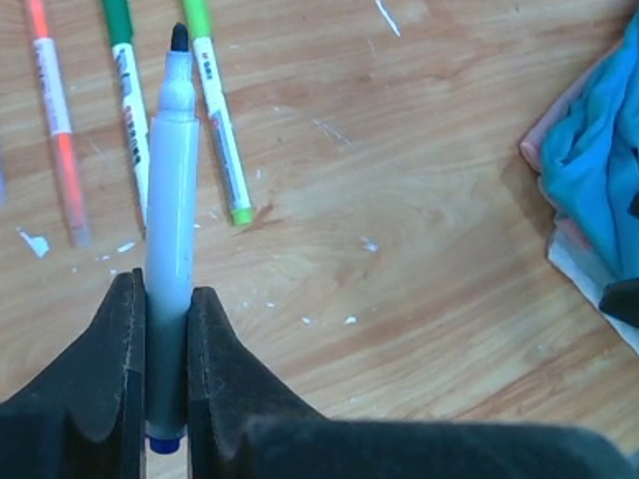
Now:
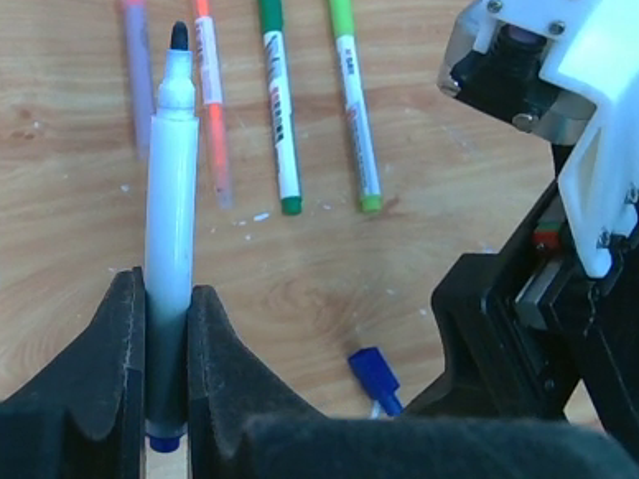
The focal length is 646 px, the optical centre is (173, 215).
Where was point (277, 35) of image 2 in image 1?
[125, 48]
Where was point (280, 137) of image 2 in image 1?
[138, 159]
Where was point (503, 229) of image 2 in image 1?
[384, 220]
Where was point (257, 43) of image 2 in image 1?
[106, 57]
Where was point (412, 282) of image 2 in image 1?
[293, 291]
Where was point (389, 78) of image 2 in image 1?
[254, 76]
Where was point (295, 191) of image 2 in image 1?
hidden
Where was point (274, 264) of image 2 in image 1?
hidden
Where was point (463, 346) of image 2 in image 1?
moved
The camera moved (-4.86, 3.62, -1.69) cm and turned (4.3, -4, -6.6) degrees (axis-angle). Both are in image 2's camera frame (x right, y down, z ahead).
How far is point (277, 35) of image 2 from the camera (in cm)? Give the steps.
In image 1: (125, 48)
Lens distortion: small
Corrected for the turn = (125, 48) rotated by (-4.3, 4, 6.6) degrees = (187, 97)
Shift in x = 187 - 277 = -90 px
Pixels from centre = 187 - 173 = 14 px
Depth = (focal length × move right - pixels from centre × move ahead) / shift = (646 × (-4.86) - 14 × (-1.69)) / (-90) = (-3139.56 - (-23.66)) / (-90) = -3115.9 / (-90) = 34.6 cm
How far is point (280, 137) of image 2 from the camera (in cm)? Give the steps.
In image 1: (138, 159)
Lens distortion: small
Corrected for the turn = (138, 159) rotated by (-4.3, 4, 6.6) degrees = (187, 207)
Shift in x = 187 - 280 = -93 px
Pixels from centre = 187 - 173 = 14 px
Depth = (focal length × move right - pixels from centre × move ahead) / shift = (646 × (-4.86) - 14 × (-1.69)) / (-93) = (-3139.56 - (-23.66)) / (-93) = -3115.9 / (-93) = 33.5 cm
